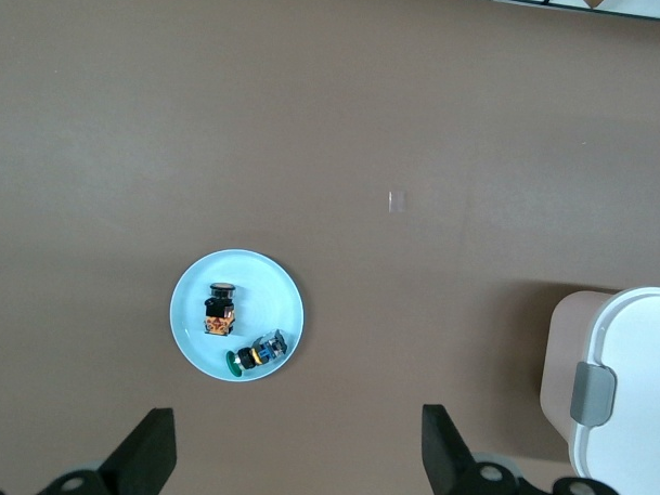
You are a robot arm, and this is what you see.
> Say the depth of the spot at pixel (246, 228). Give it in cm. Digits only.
58.7
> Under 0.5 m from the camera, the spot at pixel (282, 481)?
No.
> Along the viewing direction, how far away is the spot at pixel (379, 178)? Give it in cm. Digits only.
57.8
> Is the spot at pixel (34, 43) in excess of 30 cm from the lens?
Yes.
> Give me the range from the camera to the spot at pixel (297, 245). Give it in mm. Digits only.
586
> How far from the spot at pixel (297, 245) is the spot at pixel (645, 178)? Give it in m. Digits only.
0.484
